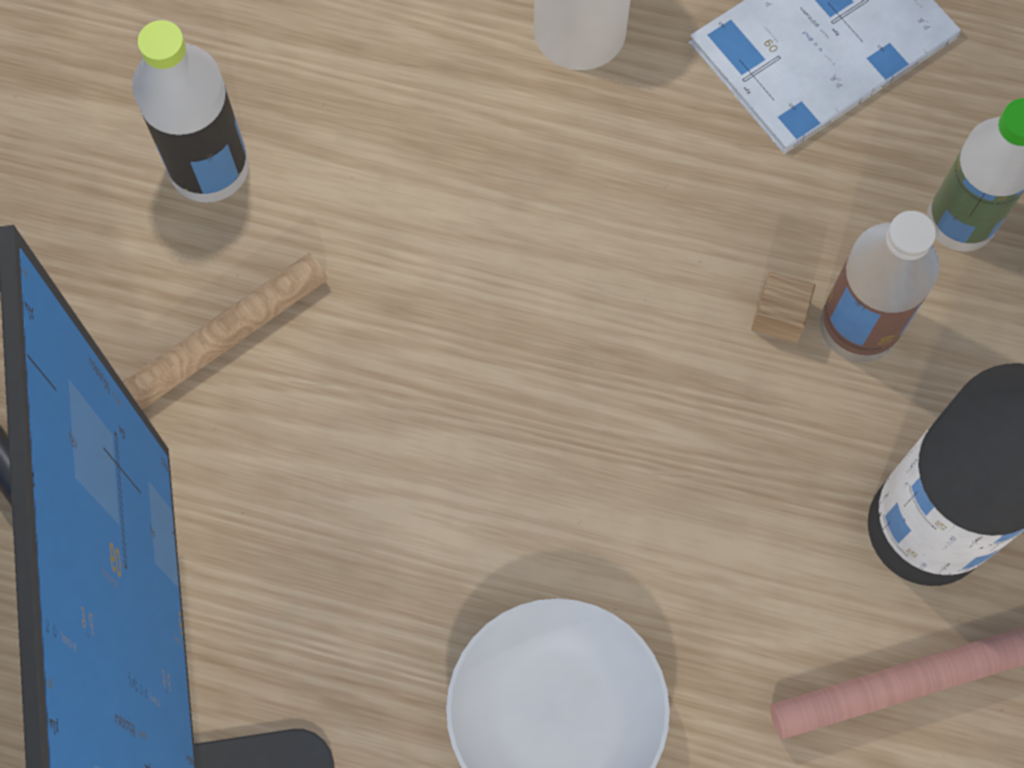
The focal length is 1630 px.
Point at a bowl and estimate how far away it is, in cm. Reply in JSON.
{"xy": [557, 692], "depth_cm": 114.4}
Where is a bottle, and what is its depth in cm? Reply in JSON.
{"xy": [880, 287], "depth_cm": 111.0}
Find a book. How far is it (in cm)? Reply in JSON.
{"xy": [817, 56], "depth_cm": 130.0}
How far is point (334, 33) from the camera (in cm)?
131.8
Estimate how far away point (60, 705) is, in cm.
72.6
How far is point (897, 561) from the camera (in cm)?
115.3
